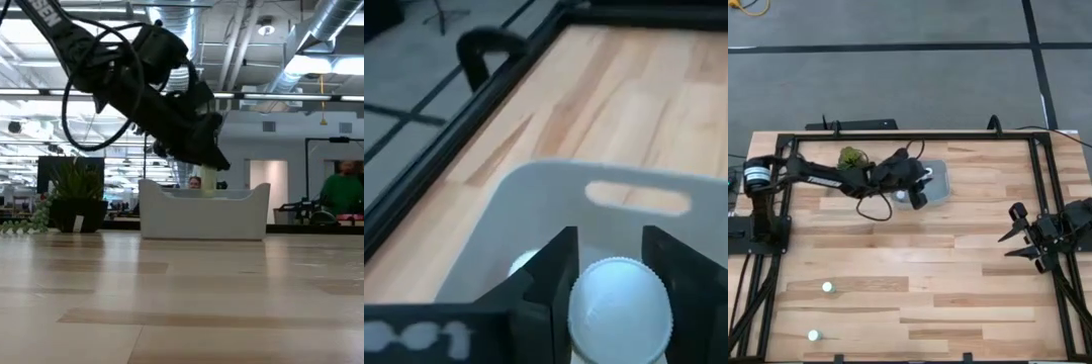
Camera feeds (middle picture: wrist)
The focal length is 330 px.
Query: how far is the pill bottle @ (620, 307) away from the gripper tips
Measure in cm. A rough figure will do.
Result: Approximately 3 cm.
